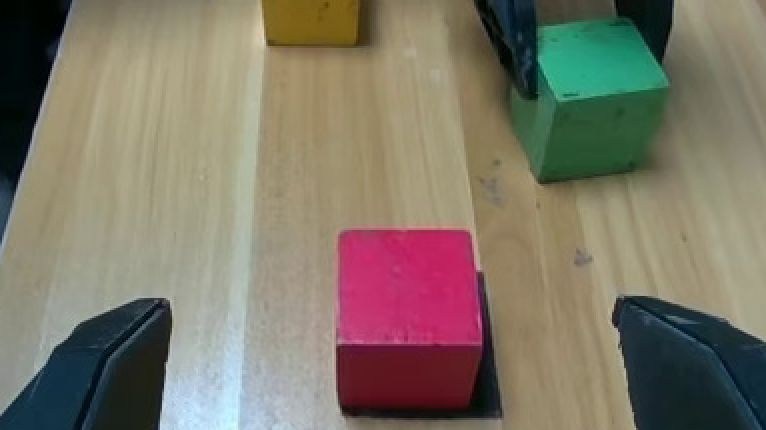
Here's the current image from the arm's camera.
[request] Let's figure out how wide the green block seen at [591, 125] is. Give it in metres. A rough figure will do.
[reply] I'd put it at 0.05 m.
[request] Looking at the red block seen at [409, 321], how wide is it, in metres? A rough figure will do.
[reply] About 0.04 m across.
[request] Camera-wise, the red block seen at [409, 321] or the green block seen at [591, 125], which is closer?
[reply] The closer one is the red block.
